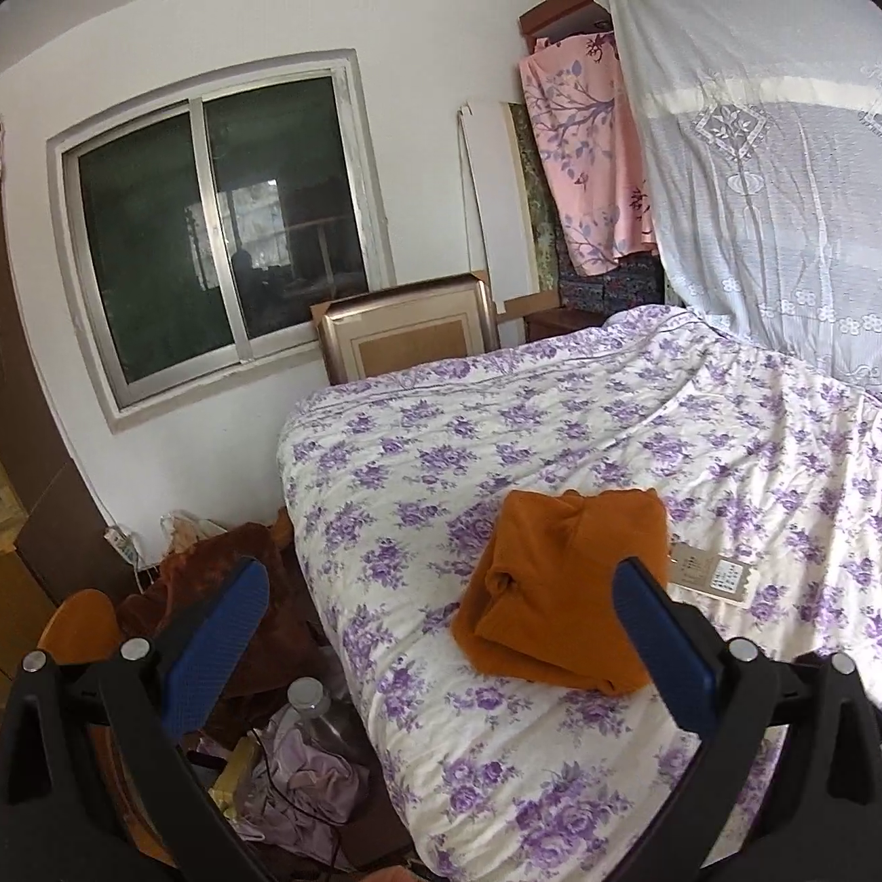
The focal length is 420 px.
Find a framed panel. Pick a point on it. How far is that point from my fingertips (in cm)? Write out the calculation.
Where the fingertips would meet: pixel (437, 553), depth ~ 13.1 cm
Framed panel: pixel (407, 336), depth ~ 146.0 cm
Ahead = object depth - fingertip depth = 146.0 - 13.1 = 132.9 cm
Right of the fingertips ~ -10.9 cm
Down from the fingertips ~ -42.0 cm
Straight-line distance = sqrt(ahead**2 + right**2 + down**2) = sqrt(132.9**2 + (-10.9)**2 + (-42.0)**2) = 139.8 cm
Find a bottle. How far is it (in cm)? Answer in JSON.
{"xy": [309, 706], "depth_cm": 40.6}
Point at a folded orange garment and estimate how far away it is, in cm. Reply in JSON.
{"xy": [563, 587], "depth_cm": 29.3}
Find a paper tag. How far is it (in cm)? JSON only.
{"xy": [712, 574], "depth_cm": 30.3}
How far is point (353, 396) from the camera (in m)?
0.743
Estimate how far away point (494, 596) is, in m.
0.282
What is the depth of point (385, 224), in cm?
133.1
